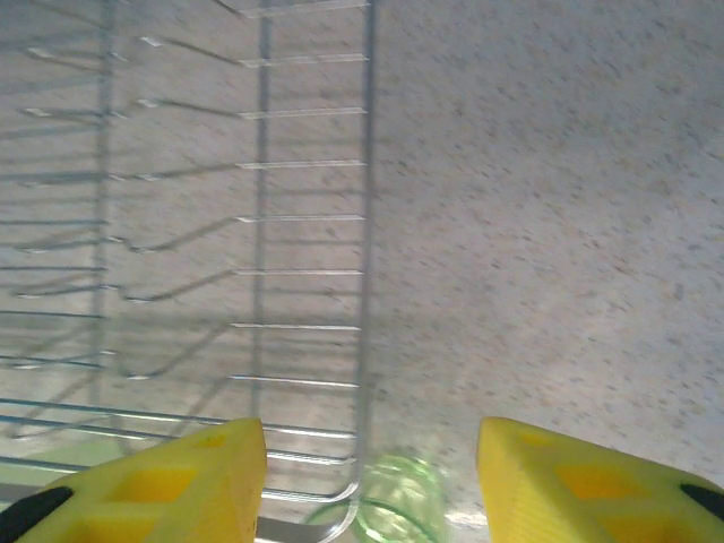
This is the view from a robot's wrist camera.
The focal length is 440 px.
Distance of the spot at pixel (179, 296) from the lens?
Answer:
The depth is 0.292m.
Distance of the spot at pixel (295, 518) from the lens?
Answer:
The depth is 0.269m.
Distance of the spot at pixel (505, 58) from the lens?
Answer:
The depth is 0.251m.
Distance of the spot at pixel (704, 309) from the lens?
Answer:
The depth is 0.224m.
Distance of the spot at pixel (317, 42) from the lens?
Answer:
The depth is 0.277m.
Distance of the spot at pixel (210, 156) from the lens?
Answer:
The depth is 0.290m.
